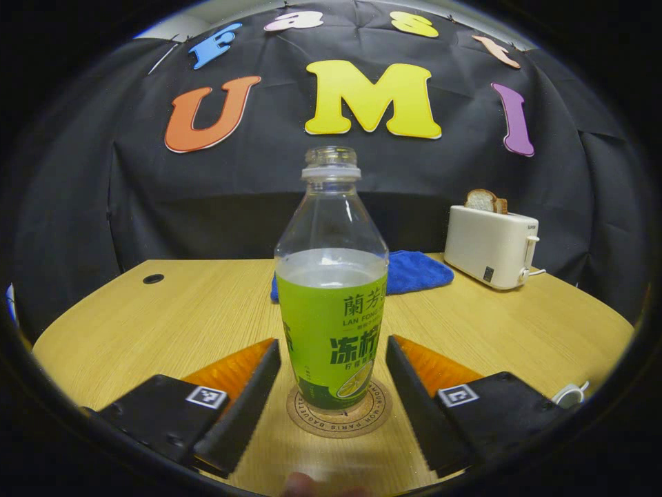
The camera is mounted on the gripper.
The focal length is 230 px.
Tell me how far into the scene the spot at (143, 235) sits, measured from the camera.
(a) 273 millimeters (b) 832 millimeters (c) 1454 millimeters (d) 477 millimeters
Answer:
d
Tell me how far into the scene the round cork coaster at (338, 414) sits, measured from the camera.
(a) 121 millimeters (b) 259 millimeters
Answer:
a
Tell me how far into the scene the spot at (360, 210) sits, measured from the camera.
(a) 104 millimeters (b) 192 millimeters
Answer:
a
Tell me how far into the scene the spot at (303, 121) sits, measured from the camera.
(a) 655 millimeters (b) 412 millimeters
Answer:
b
Tell me how far into the scene the spot at (480, 137) sits, measured from the camera.
(a) 763 millimeters (b) 417 millimeters (c) 228 millimeters
Answer:
b
Tell me how far into the scene the spot at (231, 233) sits, measured from the camera.
(a) 477 millimeters (b) 262 millimeters
Answer:
a
Is it more than 530 millimeters from the camera to the spot at (244, 343)?
(a) No (b) Yes
Answer:
a
Kindly provide the distance between the spot at (143, 235) and the round cork coaster at (338, 414).
(a) 74 millimeters (b) 155 millimeters (c) 327 millimeters (d) 688 millimeters
Answer:
d
